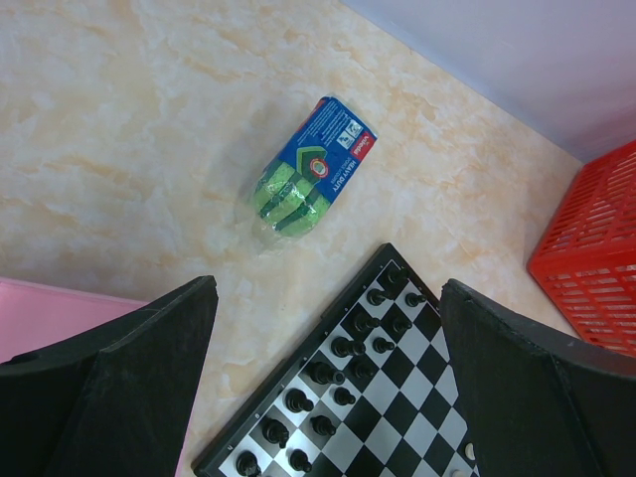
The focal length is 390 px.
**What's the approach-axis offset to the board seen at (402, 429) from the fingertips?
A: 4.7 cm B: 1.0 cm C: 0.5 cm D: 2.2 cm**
D

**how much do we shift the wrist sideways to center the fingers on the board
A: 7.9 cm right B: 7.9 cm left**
A

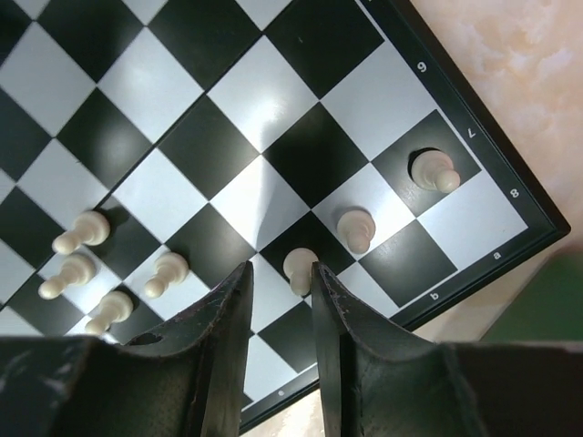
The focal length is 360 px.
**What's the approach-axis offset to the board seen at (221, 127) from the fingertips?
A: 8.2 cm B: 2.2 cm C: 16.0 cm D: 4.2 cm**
D

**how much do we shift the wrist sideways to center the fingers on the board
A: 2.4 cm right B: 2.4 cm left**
B

